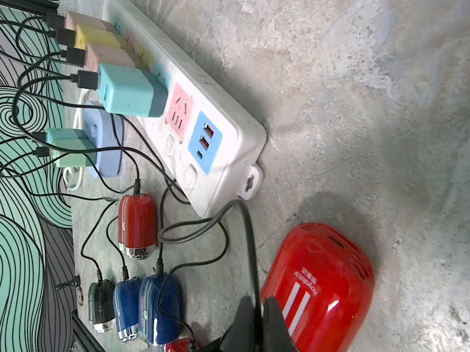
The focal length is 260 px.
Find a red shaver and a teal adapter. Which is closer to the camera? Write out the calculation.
Red shaver: at (321, 276), depth ≈ 13.0 cm
Teal adapter: at (133, 93), depth ≈ 20.6 cm
Compare the depths: 13.0 < 20.6
Closer: red shaver
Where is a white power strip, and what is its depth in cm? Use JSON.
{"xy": [207, 138], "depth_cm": 18.9}
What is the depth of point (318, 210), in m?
0.162
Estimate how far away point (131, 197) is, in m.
0.305
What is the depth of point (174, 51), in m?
0.239
